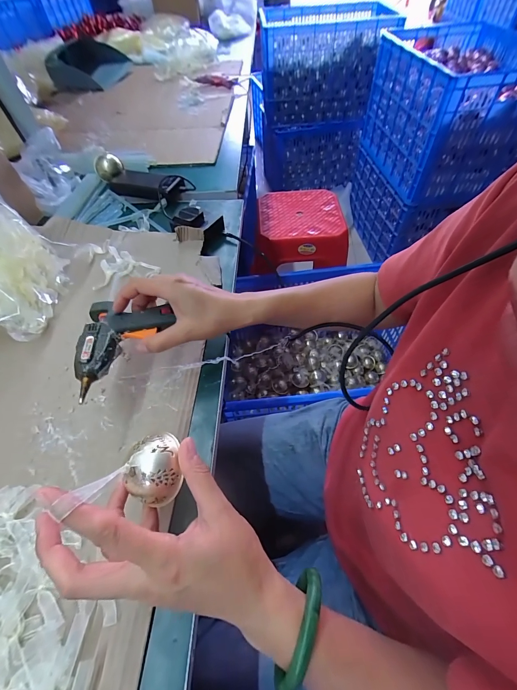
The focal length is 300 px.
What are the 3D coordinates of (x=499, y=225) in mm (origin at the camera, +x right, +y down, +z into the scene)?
(175, -87, 219)

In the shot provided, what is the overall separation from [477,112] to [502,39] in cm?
68.4

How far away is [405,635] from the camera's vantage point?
0.979ft

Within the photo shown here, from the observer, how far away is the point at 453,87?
98.3cm

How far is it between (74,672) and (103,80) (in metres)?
1.65

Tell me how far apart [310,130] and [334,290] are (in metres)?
2.01

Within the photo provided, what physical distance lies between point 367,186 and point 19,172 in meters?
1.64

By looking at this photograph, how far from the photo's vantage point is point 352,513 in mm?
374

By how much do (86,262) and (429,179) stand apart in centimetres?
133.4

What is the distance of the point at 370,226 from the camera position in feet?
5.72

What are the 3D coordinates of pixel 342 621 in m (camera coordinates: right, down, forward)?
(0.068, 0.226, 0.246)

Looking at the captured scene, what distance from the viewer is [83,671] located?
0.23m

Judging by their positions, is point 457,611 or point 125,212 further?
point 125,212

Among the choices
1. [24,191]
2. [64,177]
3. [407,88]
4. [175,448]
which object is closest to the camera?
[175,448]

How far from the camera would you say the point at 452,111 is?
103.5 cm

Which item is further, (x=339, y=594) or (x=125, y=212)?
(x=125, y=212)

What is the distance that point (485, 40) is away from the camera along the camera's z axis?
1.39 m

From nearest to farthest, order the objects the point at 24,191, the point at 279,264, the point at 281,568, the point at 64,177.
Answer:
the point at 281,568
the point at 24,191
the point at 64,177
the point at 279,264

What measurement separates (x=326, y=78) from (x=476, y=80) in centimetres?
107.1

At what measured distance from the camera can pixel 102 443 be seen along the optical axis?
0.34 m

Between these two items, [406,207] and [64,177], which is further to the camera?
[406,207]

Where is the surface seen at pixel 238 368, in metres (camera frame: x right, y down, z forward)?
(-0.076, 0.088, 1.139)

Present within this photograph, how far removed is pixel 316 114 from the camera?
1858 millimetres
